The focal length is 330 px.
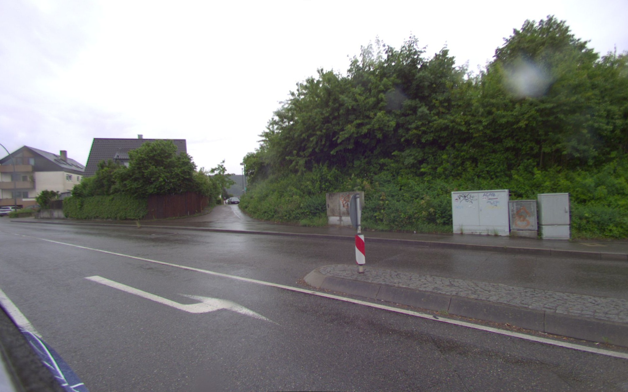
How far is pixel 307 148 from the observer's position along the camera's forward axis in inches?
740

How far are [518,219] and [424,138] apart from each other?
565 centimetres

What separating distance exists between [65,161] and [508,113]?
75.6m

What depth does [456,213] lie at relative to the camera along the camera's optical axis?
1205 cm

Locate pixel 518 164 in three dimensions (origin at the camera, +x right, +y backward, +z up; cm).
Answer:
(909, -1414, 130)

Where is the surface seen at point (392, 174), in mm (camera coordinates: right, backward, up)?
(4026, -15769, 947)

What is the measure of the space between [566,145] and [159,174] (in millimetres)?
21935

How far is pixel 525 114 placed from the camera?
13168mm

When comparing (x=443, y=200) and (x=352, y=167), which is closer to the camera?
(x=443, y=200)

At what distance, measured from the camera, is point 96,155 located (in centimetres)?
3702

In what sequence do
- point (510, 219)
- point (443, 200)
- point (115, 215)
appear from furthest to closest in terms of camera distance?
point (115, 215), point (443, 200), point (510, 219)

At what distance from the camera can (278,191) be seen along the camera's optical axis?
20511 millimetres

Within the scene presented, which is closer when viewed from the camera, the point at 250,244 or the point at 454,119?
the point at 250,244

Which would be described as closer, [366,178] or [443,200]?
[443,200]

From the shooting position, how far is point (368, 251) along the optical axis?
569 inches

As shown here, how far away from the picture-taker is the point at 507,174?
14.4 metres

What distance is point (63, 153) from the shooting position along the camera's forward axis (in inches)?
2517

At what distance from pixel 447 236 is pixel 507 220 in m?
2.10

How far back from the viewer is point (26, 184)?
2129 inches

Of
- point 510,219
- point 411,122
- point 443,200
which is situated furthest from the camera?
point 411,122

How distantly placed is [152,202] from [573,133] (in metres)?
23.6

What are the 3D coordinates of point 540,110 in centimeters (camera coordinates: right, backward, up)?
(929, -1309, 327)

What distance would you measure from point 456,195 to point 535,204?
2.44m
